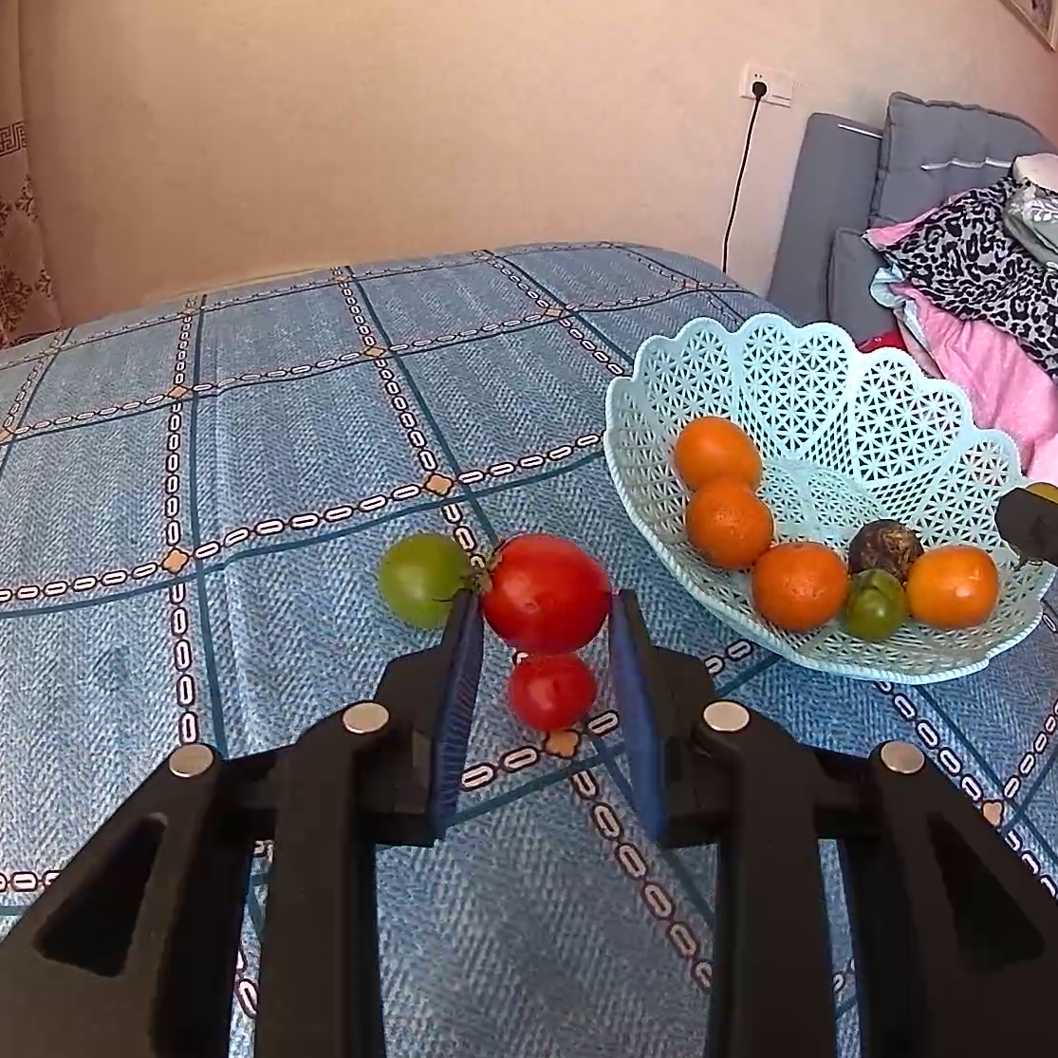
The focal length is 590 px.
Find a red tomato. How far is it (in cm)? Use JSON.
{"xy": [545, 601], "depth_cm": 11.3}
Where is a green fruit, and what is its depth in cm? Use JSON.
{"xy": [423, 570], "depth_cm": 19.8}
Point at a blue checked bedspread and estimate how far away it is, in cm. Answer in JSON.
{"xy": [102, 545], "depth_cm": 21.0}
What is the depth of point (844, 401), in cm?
29.8
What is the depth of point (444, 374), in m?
0.33
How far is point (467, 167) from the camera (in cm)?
101.8
